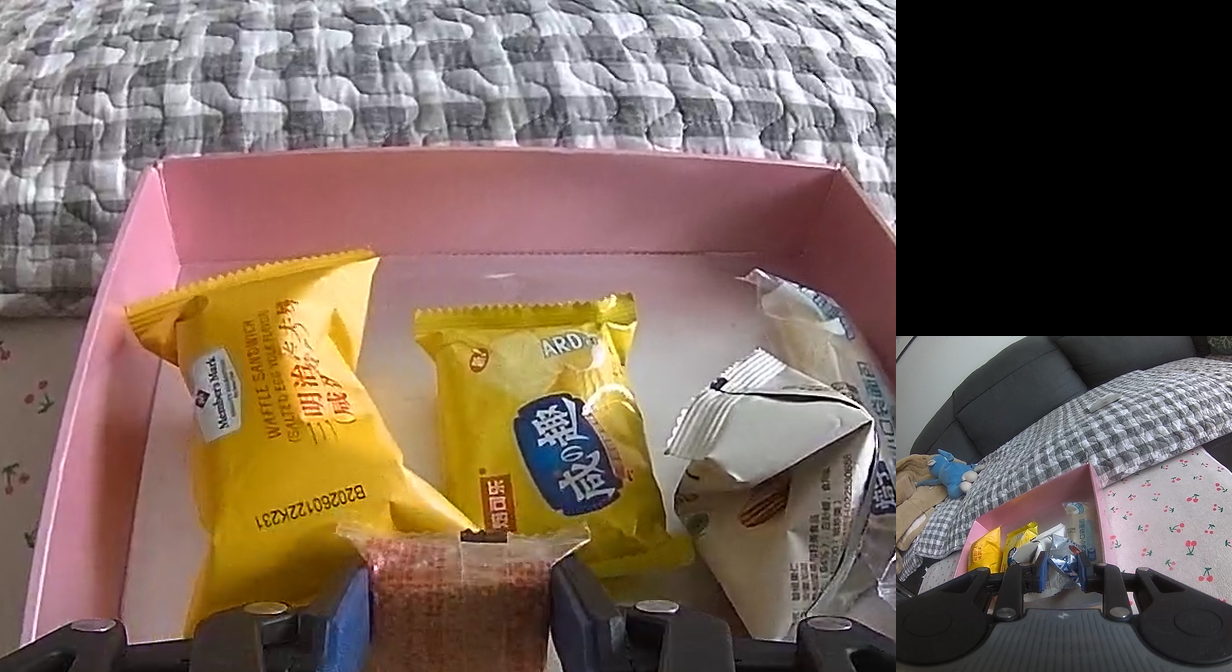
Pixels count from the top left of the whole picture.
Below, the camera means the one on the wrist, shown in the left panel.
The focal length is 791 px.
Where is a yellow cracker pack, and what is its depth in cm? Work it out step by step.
Position in the image: (548, 436)
Endpoints: (446, 460), (642, 420)
Size in pixels = √((642 − 446)² + (460 − 420)²) = 200 px
Real size ≈ 5.2 cm
Distance = focal length × real size / size in pixels = 791 × 5.2 / 200 = 20.6 cm
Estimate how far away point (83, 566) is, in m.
0.16
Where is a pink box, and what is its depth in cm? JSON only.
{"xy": [98, 330], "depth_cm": 18.8}
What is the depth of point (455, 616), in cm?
13.0
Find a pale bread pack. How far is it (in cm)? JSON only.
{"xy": [821, 330], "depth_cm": 22.9}
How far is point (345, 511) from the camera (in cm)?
16.7
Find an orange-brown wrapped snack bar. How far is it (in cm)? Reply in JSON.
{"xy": [457, 649], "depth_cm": 13.0}
